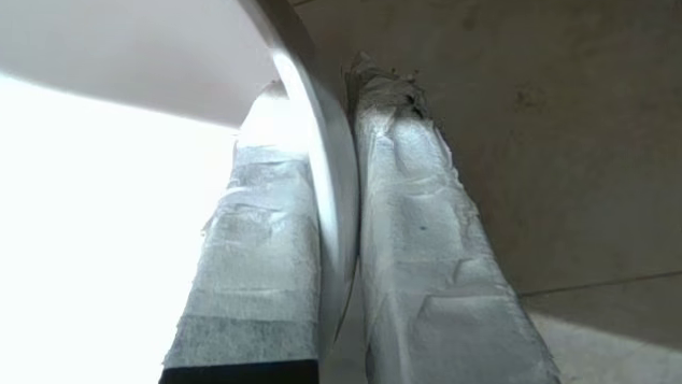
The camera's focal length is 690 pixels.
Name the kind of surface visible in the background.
A brownish tiled floor

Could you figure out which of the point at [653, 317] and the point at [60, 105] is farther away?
the point at [653, 317]

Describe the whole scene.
Two gripper fingers wrapped in worn, pale tape reach in from the bottom of the view, with the curved edge of a smooth white object between them. The left side is very brightly lit and washed out. On the right is a shadowed brownish tiled floor with a brighter patch at the lower corner.

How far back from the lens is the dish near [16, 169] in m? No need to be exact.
about 0.15 m

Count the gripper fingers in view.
Two

